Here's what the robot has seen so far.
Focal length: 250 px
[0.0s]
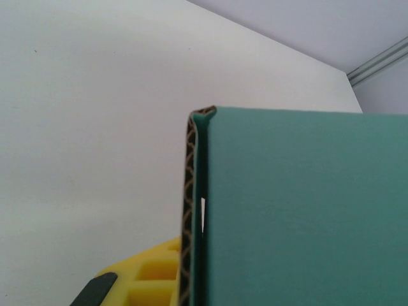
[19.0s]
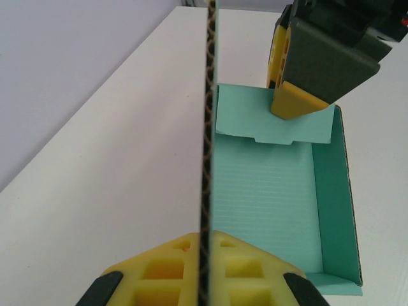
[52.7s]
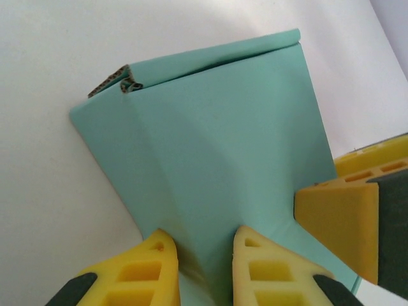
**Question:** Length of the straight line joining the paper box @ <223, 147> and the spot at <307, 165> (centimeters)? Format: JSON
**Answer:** {"estimate_cm": 5.7}

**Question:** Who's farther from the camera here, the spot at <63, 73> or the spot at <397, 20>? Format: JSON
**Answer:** {"estimate": "spot at <397, 20>"}

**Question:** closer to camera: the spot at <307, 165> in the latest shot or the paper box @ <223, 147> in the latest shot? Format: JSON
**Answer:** {"estimate": "paper box @ <223, 147> in the latest shot"}

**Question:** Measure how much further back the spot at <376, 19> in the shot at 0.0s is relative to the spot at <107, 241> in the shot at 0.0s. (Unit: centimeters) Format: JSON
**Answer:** {"estimate_cm": 30.9}

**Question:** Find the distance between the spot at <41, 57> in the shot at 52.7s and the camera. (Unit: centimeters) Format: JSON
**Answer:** {"estimate_cm": 8.8}

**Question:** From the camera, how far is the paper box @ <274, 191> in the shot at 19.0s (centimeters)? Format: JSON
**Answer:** {"estimate_cm": 23.6}

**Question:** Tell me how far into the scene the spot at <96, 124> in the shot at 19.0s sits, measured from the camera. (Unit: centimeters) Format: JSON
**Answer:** {"estimate_cm": 51.9}

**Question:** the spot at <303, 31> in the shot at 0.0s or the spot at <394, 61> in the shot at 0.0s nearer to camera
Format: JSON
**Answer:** {"estimate": "spot at <303, 31> in the shot at 0.0s"}

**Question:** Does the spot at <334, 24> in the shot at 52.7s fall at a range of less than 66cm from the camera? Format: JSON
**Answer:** {"estimate": true}

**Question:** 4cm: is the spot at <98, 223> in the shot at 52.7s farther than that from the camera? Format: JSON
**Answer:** {"estimate": true}

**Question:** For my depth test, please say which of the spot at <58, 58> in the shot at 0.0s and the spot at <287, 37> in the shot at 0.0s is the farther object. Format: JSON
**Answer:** {"estimate": "spot at <287, 37> in the shot at 0.0s"}

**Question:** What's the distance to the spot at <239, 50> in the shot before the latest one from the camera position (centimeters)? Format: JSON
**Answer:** {"estimate_cm": 55.3}

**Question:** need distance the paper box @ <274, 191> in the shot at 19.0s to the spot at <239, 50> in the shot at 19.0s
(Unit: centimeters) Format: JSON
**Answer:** {"estimate_cm": 41.3}

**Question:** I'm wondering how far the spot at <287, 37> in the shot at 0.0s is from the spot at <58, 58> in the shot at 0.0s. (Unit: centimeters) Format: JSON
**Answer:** {"estimate_cm": 45.3}

